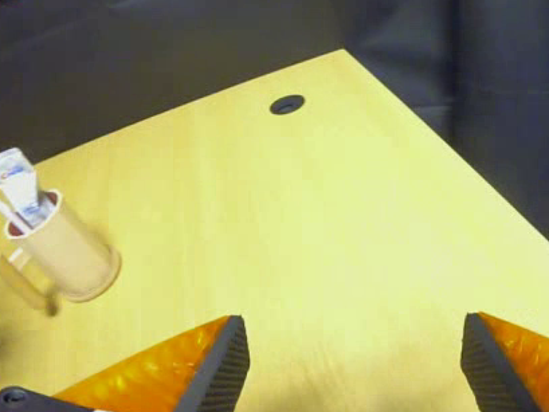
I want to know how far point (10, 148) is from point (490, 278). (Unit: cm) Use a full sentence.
A straight line from point (10, 148) to point (490, 278) would be 78.7 cm long.
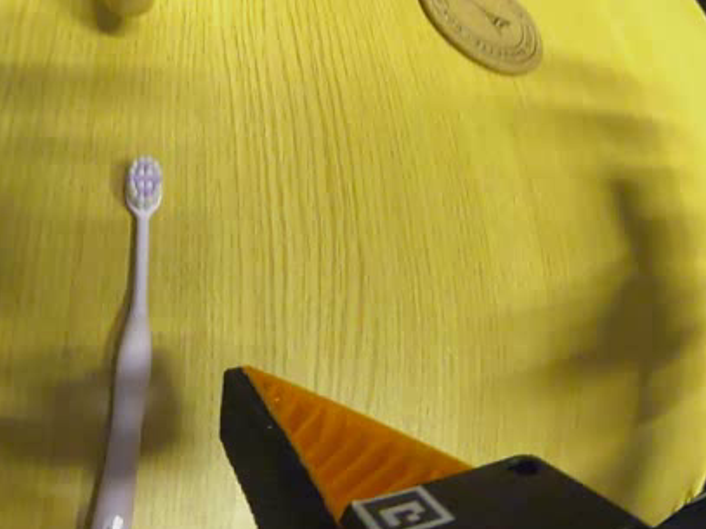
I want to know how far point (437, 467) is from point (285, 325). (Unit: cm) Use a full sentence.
A straight line from point (437, 467) to point (285, 325) would be 9.6 cm long.
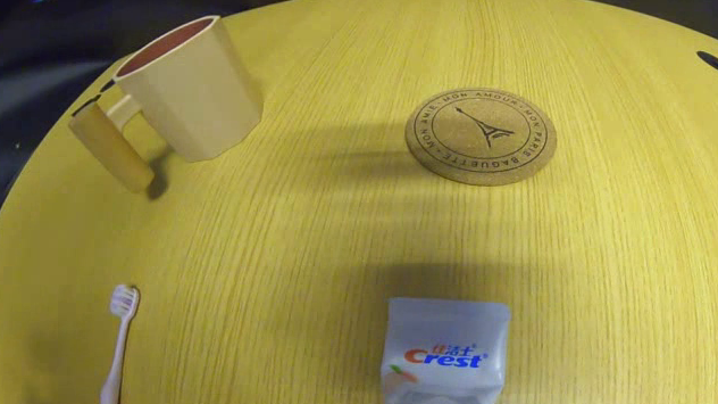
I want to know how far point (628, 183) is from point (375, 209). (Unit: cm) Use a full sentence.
A straight line from point (628, 183) to point (375, 209) would be 15.1 cm long.
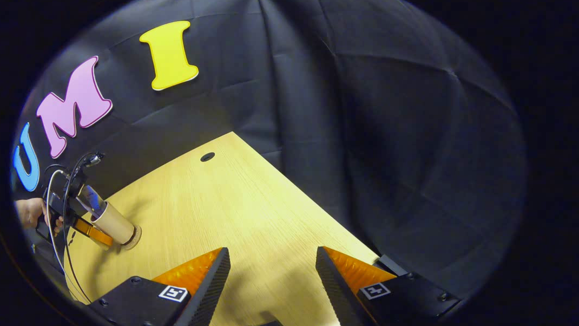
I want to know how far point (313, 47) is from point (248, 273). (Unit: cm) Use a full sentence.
A straight line from point (313, 47) to point (248, 273) would be 63.4 cm long.
